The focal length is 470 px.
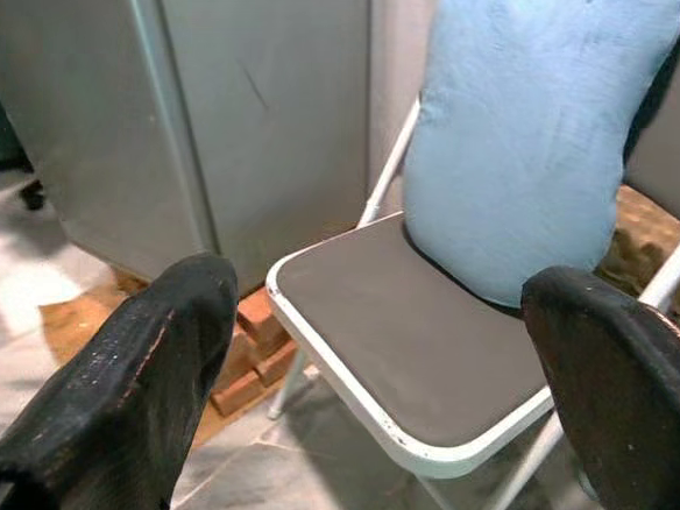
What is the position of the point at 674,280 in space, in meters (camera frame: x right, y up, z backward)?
(0.353, -0.026, -0.489)

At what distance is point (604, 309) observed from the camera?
7.7 centimetres

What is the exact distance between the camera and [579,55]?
493 mm

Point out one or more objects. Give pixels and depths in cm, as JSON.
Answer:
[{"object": "folding chair", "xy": [423, 352], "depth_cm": 58.0}]

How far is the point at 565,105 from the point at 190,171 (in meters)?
0.55

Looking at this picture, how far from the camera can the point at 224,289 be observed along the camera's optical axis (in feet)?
0.30

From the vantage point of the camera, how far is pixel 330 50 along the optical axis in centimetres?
84.5

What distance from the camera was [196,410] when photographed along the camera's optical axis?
0.08m

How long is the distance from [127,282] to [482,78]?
1065 millimetres

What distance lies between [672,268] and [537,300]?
49.7 cm

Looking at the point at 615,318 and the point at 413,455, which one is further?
the point at 413,455

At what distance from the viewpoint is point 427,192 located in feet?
2.18

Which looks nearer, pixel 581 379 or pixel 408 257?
pixel 581 379

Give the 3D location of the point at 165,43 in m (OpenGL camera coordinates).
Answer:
(-0.239, 0.290, -0.637)

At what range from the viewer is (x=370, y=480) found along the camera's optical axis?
34.39 inches

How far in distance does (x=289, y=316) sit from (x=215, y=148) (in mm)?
322

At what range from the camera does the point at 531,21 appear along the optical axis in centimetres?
53.8

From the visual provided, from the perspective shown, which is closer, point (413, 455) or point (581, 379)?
point (581, 379)
